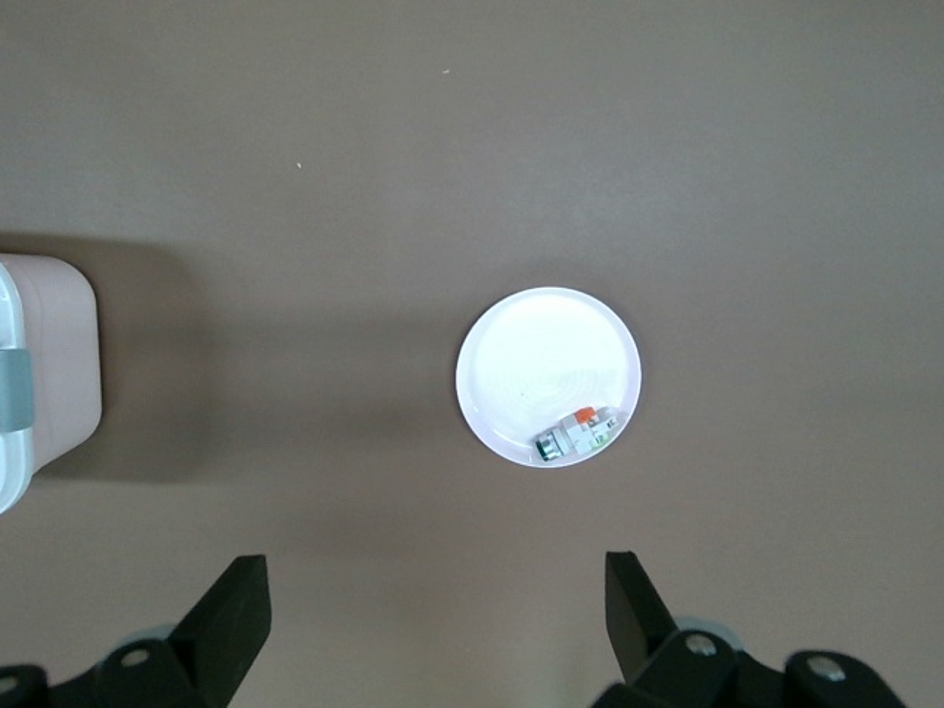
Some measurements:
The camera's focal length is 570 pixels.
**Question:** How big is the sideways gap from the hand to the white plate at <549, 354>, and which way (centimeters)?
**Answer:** Best guess: 9.0 centimeters right.

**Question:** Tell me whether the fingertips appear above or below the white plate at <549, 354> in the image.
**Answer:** The fingertips appear below the white plate at <549, 354> in the image.

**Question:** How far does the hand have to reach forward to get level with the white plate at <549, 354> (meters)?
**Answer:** Looks like 0.419 meters.

